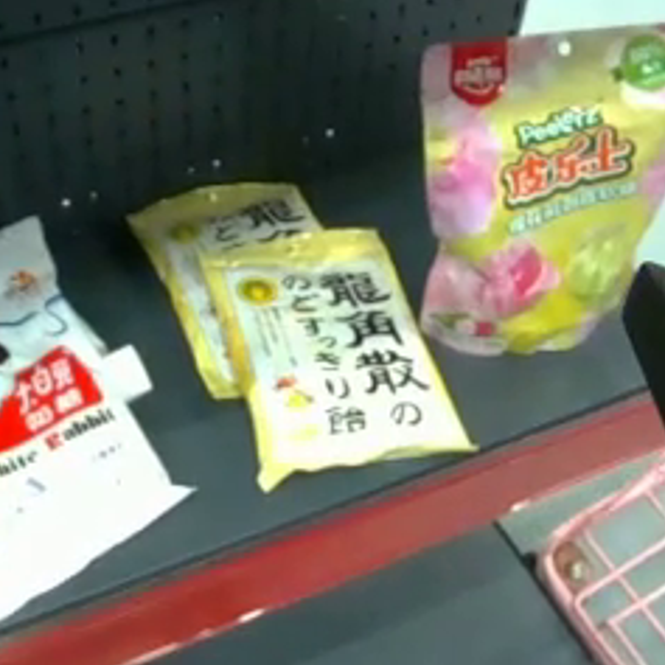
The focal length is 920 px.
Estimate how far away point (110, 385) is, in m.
0.543
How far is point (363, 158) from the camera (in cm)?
74.3
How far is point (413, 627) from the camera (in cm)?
89.7
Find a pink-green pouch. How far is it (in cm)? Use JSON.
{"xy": [548, 150], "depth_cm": 52.8}
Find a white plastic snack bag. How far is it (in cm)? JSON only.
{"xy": [15, 413], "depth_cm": 52.1}
